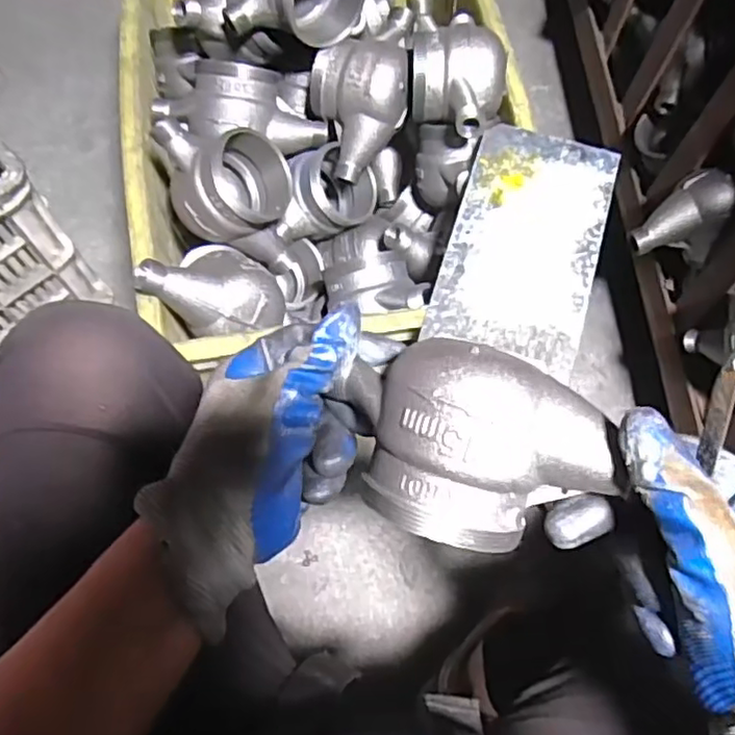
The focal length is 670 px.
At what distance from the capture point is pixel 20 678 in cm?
24.7

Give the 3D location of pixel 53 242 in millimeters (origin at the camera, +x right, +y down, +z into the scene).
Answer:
(-341, -136, 729)

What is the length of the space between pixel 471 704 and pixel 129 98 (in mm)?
560

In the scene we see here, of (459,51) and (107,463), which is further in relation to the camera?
(459,51)

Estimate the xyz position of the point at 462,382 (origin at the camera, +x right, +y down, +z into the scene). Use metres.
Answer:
(0.039, 0.006, 0.276)

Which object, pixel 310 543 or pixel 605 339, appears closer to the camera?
pixel 310 543

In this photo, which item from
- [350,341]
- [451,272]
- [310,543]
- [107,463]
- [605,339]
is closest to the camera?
[350,341]

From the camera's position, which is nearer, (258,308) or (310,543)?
(258,308)

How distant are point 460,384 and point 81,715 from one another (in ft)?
0.612

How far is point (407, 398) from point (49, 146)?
0.863 meters

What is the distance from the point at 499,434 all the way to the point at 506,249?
0.306 metres

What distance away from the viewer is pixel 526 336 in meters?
0.522

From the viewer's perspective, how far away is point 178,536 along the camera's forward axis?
263mm

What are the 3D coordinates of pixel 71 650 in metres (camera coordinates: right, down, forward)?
(-0.112, 0.107, 0.254)

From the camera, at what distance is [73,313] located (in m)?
0.390

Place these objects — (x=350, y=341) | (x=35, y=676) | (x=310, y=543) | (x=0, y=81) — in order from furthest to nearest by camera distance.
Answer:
(x=0, y=81), (x=310, y=543), (x=350, y=341), (x=35, y=676)

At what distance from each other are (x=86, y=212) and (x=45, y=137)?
0.141 m

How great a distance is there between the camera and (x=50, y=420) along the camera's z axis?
0.355m

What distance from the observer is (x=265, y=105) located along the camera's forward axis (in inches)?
24.02

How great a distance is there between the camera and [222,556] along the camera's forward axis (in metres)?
0.277

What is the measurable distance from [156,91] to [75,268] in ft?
0.762

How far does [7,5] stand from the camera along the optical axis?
3.399ft

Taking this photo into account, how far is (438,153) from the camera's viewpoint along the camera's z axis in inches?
24.41
